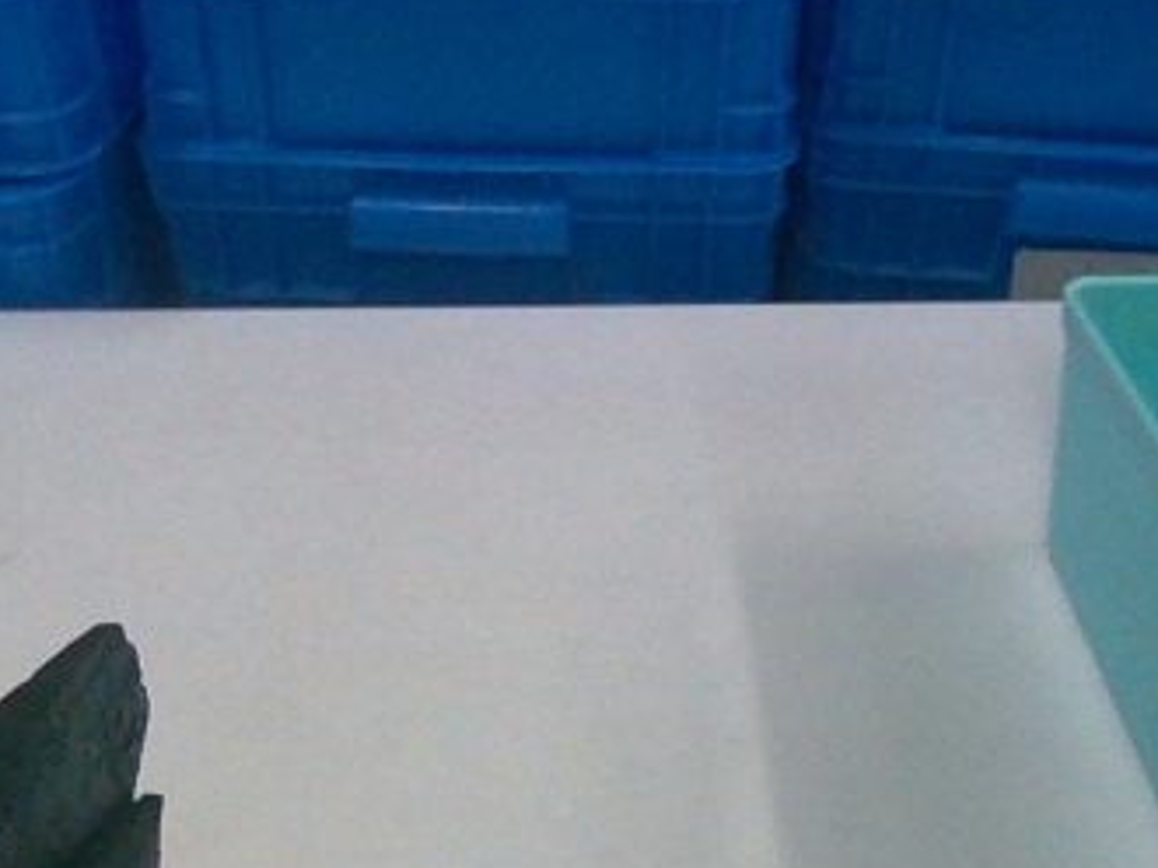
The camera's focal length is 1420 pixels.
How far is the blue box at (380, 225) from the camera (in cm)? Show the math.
Physical size ≈ 29.3 cm
Edges: (168, 223), (774, 230)
Size in pixels = √((774 − 168)² + (230 − 223)²) = 606 px
Distance = focal length × physical size ÷ size in pixels = 1420 × 29.3 ÷ 606 = 68.7 cm
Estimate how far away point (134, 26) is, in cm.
66.1
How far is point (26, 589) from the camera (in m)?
0.48
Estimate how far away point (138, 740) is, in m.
0.10
